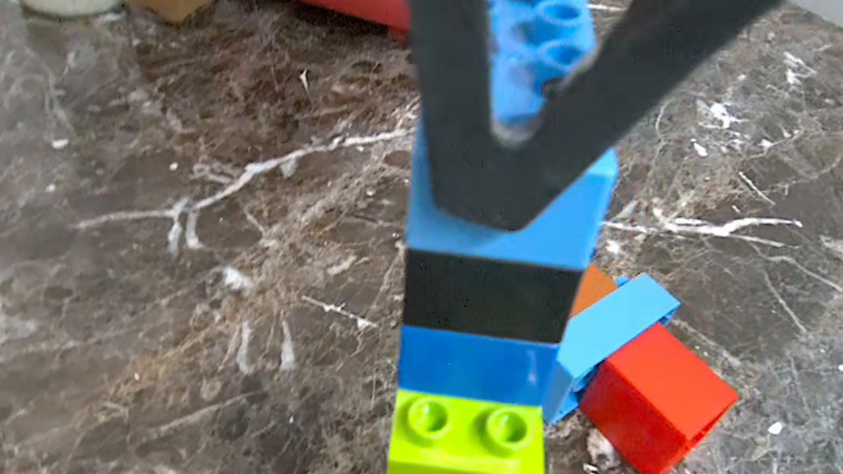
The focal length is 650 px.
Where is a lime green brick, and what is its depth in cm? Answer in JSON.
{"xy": [465, 460], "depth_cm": 13.1}
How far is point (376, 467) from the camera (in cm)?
23.4
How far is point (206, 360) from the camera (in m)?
0.254
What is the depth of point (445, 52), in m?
0.082
